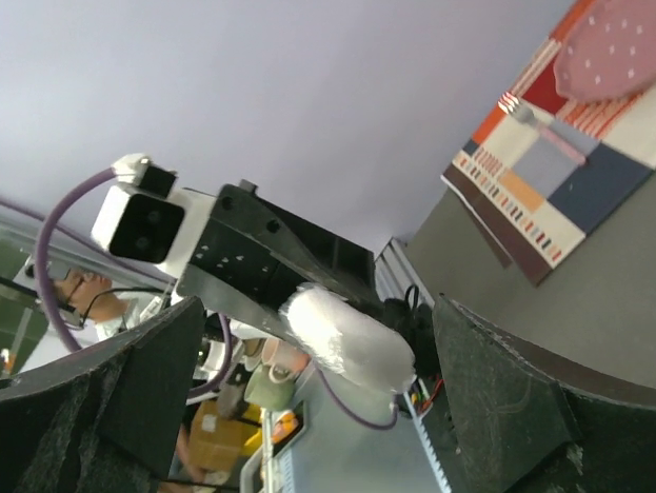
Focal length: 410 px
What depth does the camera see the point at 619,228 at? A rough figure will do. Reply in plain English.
Its depth is about 436 mm.

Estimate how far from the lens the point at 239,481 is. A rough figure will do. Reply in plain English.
I'd say 2692 mm.

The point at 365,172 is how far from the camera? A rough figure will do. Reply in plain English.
About 764 mm.

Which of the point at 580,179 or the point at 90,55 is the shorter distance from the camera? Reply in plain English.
Should be the point at 580,179.

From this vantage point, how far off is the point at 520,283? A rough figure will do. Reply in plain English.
Estimated at 524 mm.

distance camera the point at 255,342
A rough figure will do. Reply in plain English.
The point at 255,342 sits about 1056 mm away.

